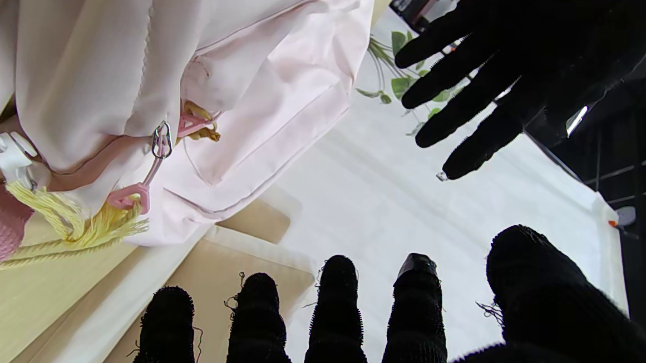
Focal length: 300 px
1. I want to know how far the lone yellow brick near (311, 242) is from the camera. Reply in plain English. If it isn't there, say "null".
null
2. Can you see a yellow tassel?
Yes.
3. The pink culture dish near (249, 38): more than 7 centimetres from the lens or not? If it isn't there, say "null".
null
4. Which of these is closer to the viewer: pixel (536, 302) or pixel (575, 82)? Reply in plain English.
Pretty sure it's pixel (536, 302).
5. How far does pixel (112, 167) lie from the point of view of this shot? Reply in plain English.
I'd say 15.7 centimetres.
